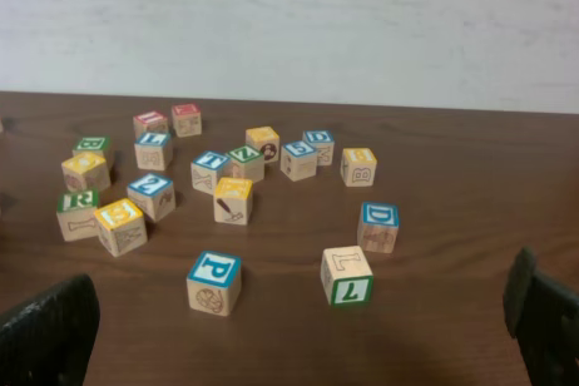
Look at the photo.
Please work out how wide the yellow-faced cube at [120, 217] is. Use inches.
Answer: Around 1.4 inches across.
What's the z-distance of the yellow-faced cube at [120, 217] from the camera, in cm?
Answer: About 32.1 centimetres from the camera.
